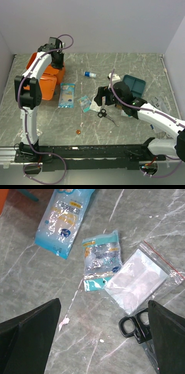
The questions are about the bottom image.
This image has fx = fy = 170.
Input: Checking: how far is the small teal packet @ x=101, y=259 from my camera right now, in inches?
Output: Its depth is about 11.7 inches.
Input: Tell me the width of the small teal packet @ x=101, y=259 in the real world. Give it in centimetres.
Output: Looks like 6.7 centimetres.
